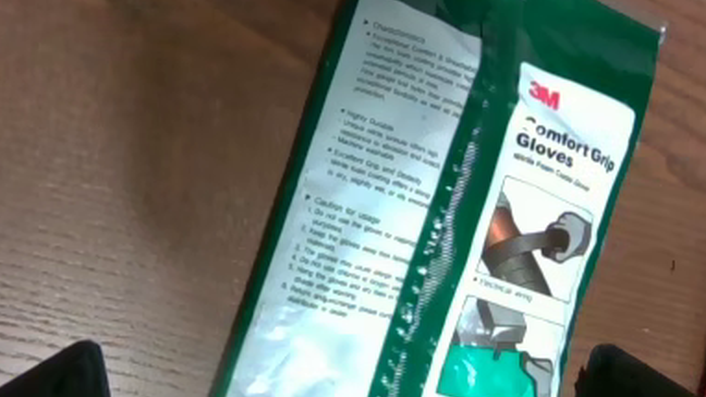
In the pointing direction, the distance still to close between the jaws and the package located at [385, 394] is 88 mm.
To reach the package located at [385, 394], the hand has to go right.
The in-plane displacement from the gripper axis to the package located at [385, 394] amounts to 17 mm to the right and 98 mm down.
